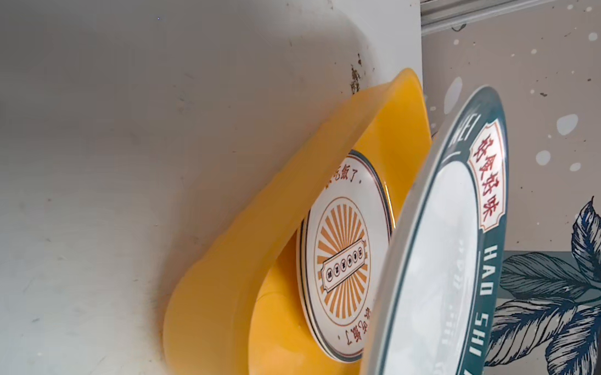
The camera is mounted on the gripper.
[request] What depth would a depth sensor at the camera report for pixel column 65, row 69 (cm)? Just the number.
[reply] 18.2
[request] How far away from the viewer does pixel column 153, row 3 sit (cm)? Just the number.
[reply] 22.3
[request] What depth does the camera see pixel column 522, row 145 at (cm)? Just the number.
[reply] 61.0
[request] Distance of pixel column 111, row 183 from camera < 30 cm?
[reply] Yes.
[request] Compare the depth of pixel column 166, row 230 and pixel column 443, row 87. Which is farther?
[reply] pixel column 443, row 87
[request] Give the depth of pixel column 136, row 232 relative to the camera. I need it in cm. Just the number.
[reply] 19.9
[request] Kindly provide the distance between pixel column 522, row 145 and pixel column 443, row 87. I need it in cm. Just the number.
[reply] 18.4
